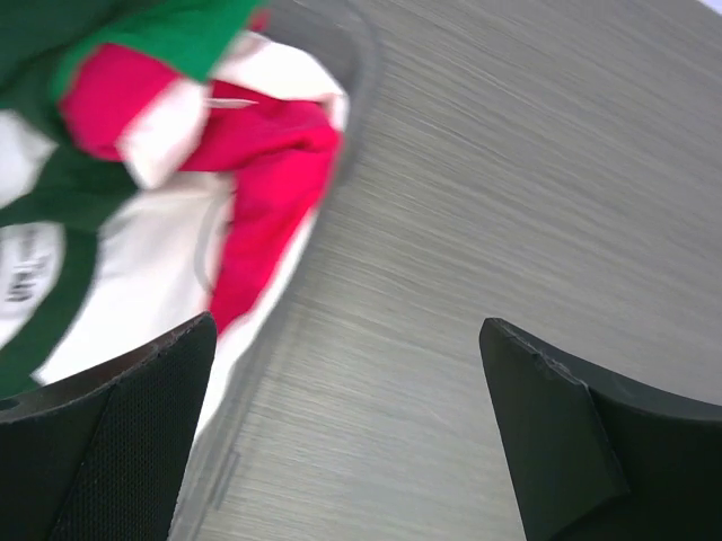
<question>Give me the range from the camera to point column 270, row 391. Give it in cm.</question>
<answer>35.9 cm.</answer>
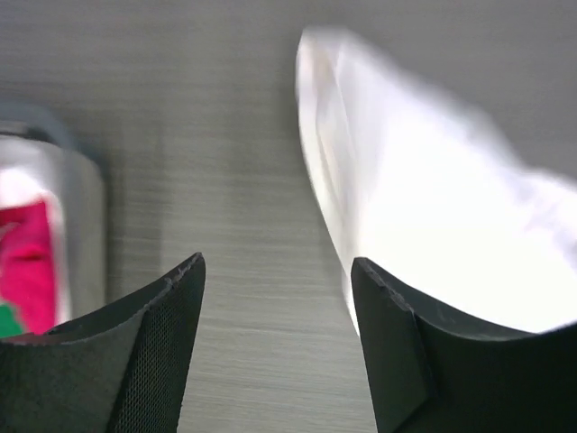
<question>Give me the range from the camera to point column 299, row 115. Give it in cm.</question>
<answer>32.3 cm.</answer>
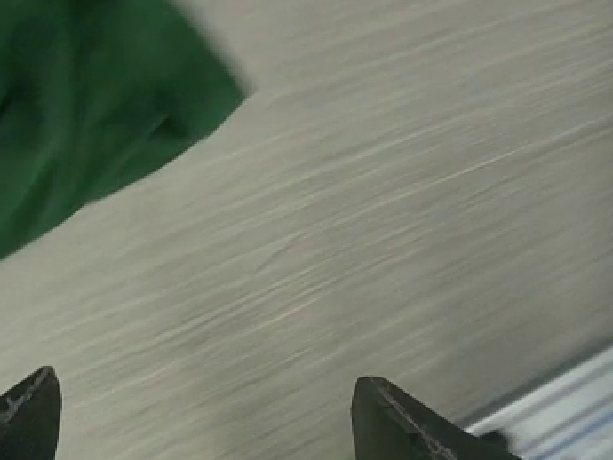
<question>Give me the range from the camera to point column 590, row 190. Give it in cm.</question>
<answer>44.1 cm.</answer>
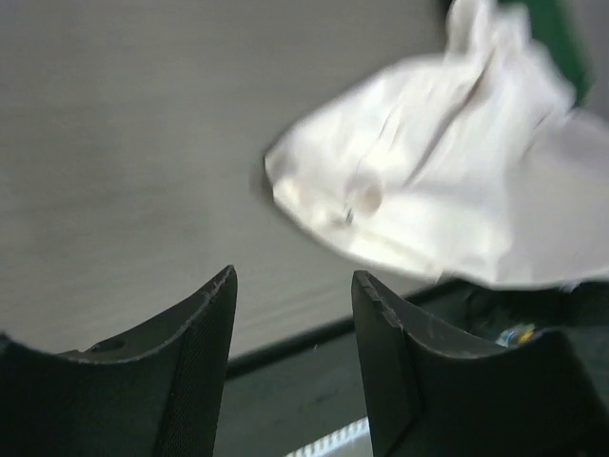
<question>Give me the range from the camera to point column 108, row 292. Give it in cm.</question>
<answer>30.0 cm.</answer>
